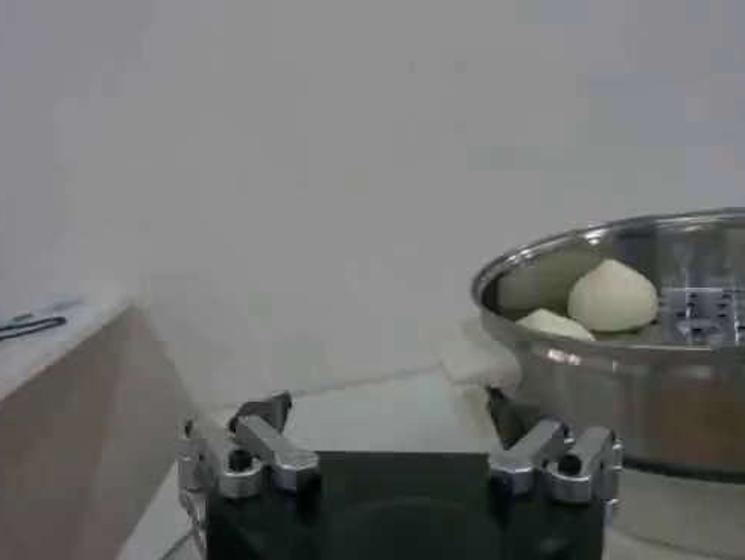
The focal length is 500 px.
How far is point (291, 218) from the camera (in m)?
0.72
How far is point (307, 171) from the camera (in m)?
0.70
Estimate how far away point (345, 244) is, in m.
0.73
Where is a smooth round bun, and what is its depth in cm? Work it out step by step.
Location: (610, 295)
Edge pixels: (599, 330), (630, 267)
Size in pixels = sqrt((630 - 599)^2 + (330 - 267)^2) = 70 px
Real size ≈ 6.2 cm
Distance from the camera = focal length * real size / size in pixels = 500 * 6.2 / 70 = 44.3 cm
